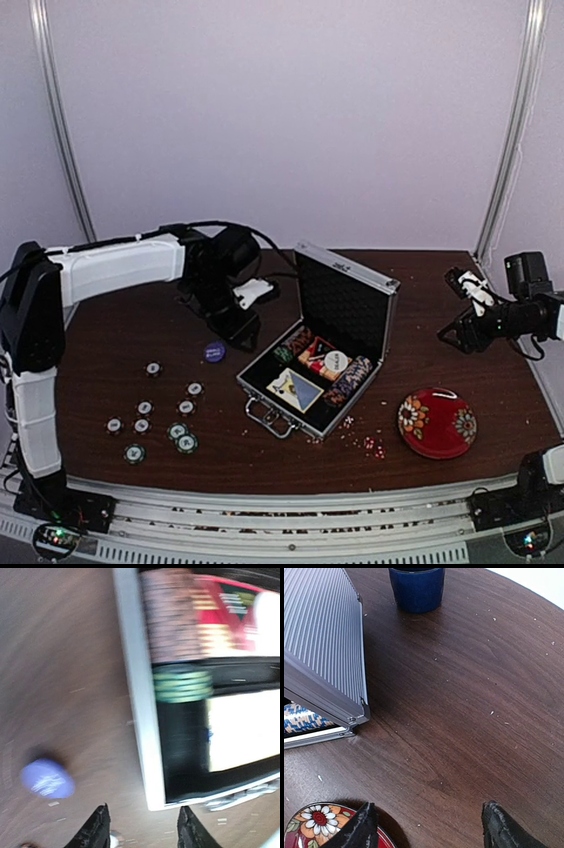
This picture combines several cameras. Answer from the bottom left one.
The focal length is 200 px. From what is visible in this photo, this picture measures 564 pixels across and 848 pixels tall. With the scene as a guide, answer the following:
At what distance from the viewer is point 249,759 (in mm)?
157

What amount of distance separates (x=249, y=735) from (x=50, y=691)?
178 millimetres

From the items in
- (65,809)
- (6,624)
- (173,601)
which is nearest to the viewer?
(173,601)

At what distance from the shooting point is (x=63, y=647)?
0.155 m

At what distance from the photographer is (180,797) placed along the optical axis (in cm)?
14.4

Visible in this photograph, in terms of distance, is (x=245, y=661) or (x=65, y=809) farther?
(x=65, y=809)

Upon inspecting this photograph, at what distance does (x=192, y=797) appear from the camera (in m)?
0.145

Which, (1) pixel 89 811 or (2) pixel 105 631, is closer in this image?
(2) pixel 105 631

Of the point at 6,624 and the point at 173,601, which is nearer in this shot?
the point at 173,601

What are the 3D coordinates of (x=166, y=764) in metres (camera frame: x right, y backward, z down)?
(0.024, -0.172, 0.051)

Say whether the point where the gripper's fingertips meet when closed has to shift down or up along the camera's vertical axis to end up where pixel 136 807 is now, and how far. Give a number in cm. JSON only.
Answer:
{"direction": "down", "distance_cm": 4.5}

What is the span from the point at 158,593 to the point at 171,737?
0.116 metres

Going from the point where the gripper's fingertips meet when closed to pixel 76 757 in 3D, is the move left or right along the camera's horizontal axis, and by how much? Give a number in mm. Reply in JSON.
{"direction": "left", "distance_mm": 60}

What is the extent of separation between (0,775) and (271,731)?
0.277 metres

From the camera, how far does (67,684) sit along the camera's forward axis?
16.0 cm

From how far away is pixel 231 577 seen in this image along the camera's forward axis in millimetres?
125

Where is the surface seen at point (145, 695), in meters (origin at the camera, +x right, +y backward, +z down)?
(0.004, -0.133, -0.008)

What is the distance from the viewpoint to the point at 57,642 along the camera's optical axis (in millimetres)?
154

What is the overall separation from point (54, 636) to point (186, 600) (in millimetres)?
112

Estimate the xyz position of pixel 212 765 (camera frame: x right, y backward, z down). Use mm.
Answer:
(61, -155, 49)

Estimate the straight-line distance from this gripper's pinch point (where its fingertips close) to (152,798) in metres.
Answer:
0.056

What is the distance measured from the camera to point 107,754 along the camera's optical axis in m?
0.171

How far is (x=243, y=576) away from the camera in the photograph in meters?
0.124

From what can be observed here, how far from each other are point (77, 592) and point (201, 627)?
4.38 inches

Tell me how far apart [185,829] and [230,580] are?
173 mm

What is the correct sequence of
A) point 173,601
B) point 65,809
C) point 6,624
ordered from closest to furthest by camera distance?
point 173,601 < point 6,624 < point 65,809

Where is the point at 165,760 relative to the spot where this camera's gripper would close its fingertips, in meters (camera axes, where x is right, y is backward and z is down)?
(0.021, -0.080, -0.008)
